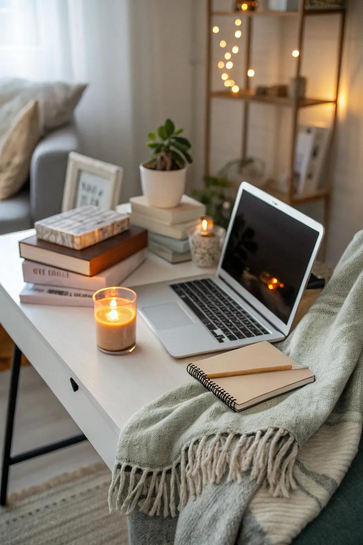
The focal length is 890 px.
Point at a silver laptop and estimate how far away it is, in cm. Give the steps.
Location: (238, 281)
Endpoints: (165, 346), (310, 219)
Apparent span = √((310 - 165)² + (346 - 219)²) = 193 px
Physical span ≈ 36.9 cm
Distance = focal length · physical span / apparent span = 890 · 36.9 / 193 = 170.2 cm
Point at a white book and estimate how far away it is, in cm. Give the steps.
Location: (82, 279)
Endpoints: (24, 277), (142, 261)
Apparent span = √((142 - 24)² + (277 - 261)²) = 119 px
Physical span ≈ 23.9 cm
Distance = focal length · physical span / apparent span = 890 · 23.9 / 119 = 178.7 cm
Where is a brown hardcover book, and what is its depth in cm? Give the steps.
Location: (86, 255)
Endpoints: (21, 256), (145, 247)
Apparent span = √((145 - 21)² + (256 - 247)²) = 124 px
Physical span ≈ 25.1 cm
Distance = focal length · physical span / apparent span = 890 · 25.1 / 124 = 180.2 cm
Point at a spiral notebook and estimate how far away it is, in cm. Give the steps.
Location: (250, 383)
Endpoints: (191, 375), (313, 374)
Apparent span = √((313 - 191)² + (375 - 374)²) = 122 px
Physical span ≈ 20.0 cm
Distance = focal length · physical span / apparent span = 890 · 20.0 / 122 = 145.9 cm
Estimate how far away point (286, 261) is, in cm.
165.0
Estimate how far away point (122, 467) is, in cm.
135.0
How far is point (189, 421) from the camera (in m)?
1.384
